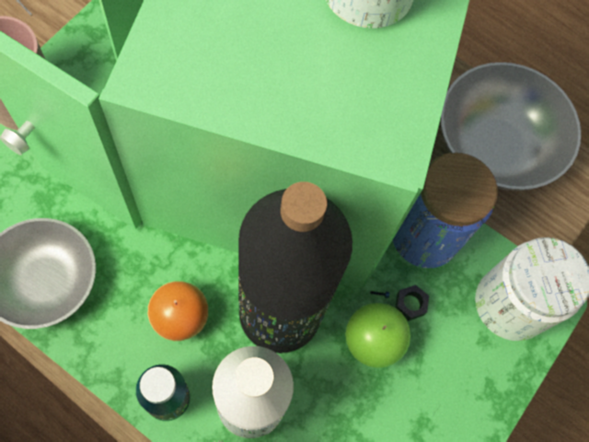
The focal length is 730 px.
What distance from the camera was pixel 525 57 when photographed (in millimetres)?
1672

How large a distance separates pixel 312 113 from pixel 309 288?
13.3cm

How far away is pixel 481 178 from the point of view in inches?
27.05

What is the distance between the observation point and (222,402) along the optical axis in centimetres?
61.0

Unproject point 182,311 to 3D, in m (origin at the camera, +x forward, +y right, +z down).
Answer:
(0.712, -0.109, 0.089)

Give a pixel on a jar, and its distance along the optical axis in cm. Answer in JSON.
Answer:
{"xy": [533, 289], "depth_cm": 68.2}

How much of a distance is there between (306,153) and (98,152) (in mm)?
199

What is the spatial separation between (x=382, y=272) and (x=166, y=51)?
0.359m

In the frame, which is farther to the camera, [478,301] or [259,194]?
[478,301]

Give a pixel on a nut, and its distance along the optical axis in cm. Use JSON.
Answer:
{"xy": [416, 294], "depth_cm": 78.0}

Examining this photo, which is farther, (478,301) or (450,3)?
(478,301)

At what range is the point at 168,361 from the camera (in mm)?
748

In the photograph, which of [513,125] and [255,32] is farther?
[513,125]

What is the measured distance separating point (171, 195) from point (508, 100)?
43.4cm

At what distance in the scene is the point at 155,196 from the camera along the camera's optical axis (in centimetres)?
70.4

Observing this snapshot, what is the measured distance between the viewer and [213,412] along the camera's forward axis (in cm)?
73.3

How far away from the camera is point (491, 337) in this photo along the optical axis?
2.561 ft

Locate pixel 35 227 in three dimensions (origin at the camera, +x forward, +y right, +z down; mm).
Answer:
(764, -272, 7)

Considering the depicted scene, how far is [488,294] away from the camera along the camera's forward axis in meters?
0.747
